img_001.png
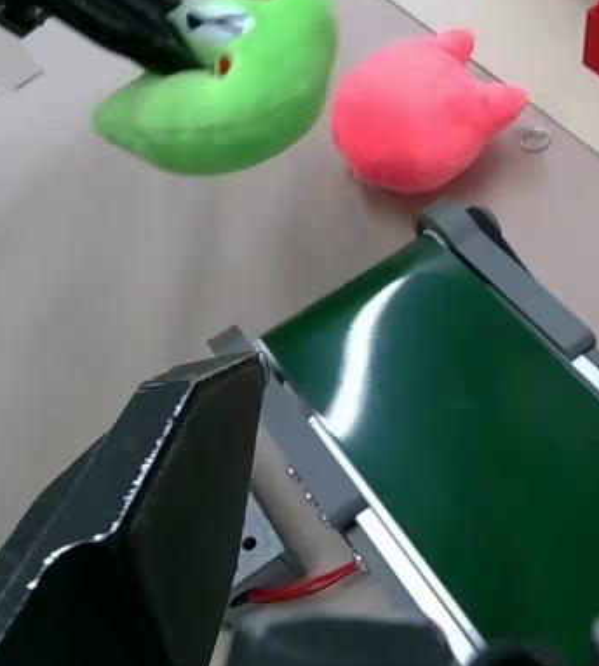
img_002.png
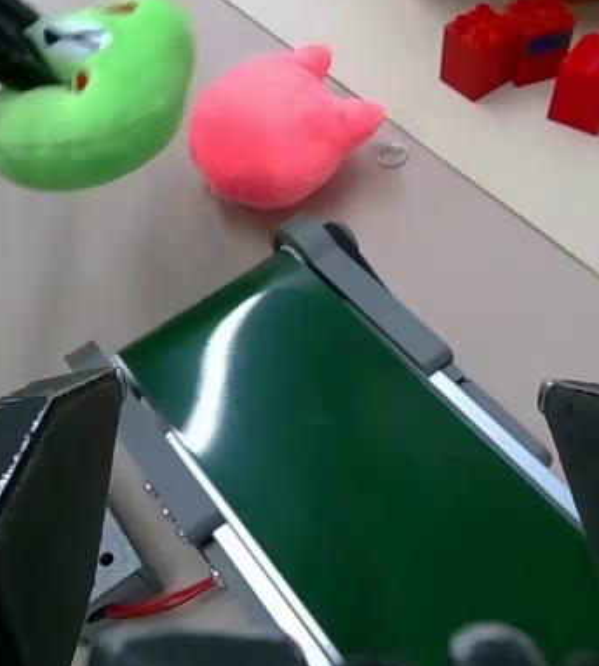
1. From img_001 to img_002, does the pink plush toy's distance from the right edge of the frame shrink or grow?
grow
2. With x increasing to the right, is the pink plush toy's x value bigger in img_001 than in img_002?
yes
